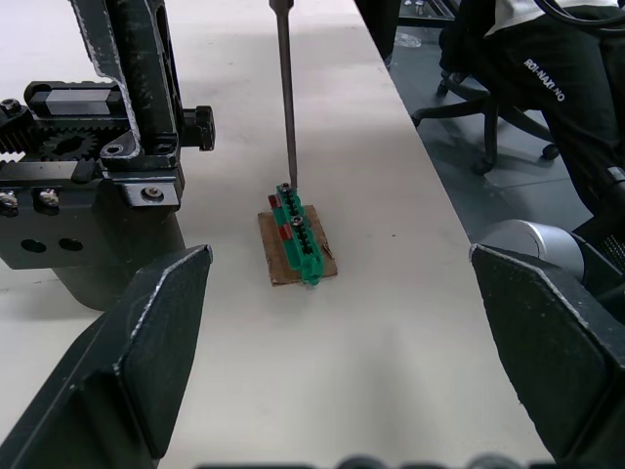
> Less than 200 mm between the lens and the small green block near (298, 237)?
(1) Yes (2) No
(1)
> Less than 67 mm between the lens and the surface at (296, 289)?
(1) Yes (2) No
(2)
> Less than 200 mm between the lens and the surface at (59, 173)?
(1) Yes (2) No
(1)
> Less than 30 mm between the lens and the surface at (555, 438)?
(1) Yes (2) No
(2)
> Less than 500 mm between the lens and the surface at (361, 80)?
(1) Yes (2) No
(1)
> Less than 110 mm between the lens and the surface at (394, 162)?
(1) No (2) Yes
(1)
